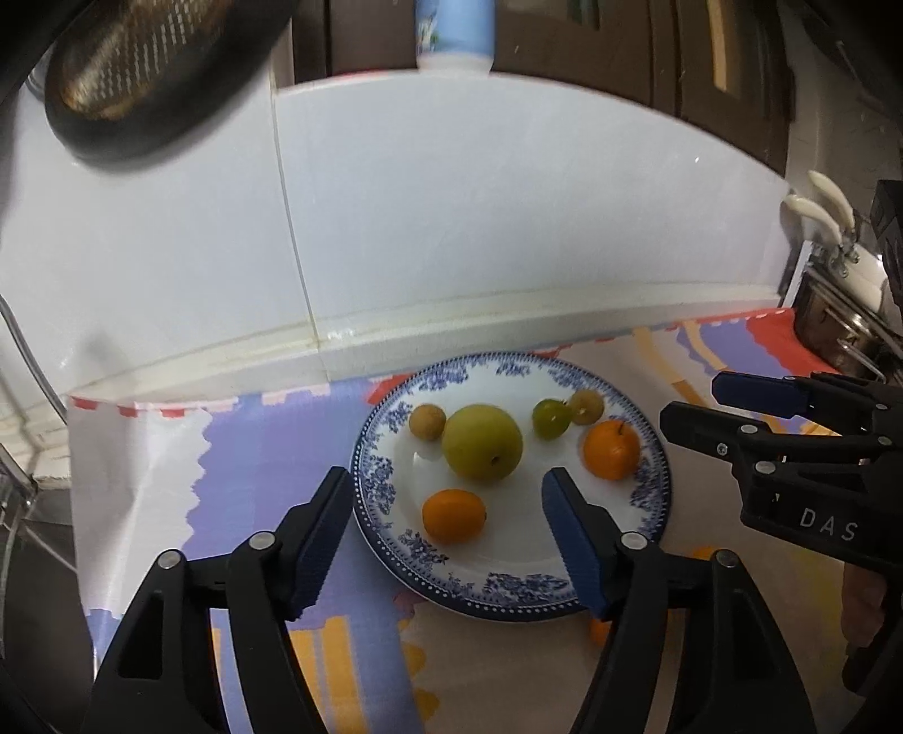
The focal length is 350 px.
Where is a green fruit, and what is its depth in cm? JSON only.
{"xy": [481, 439], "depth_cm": 19.6}
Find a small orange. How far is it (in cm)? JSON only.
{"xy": [452, 513], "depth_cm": 17.6}
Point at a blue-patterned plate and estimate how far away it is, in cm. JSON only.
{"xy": [509, 574], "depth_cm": 16.6}
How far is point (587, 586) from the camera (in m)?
0.069
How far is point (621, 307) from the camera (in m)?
0.314
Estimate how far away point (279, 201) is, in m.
0.196
